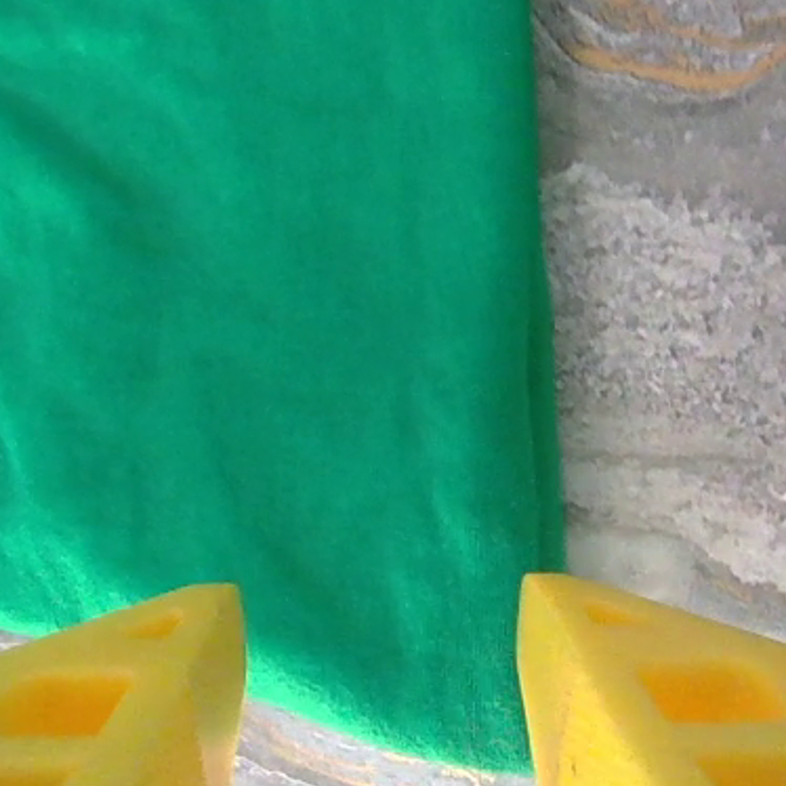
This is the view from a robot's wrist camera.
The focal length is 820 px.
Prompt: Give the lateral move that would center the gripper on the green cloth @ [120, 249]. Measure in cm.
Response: left by 5.0 cm

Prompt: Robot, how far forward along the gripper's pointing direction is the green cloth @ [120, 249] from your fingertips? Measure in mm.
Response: ~81 mm

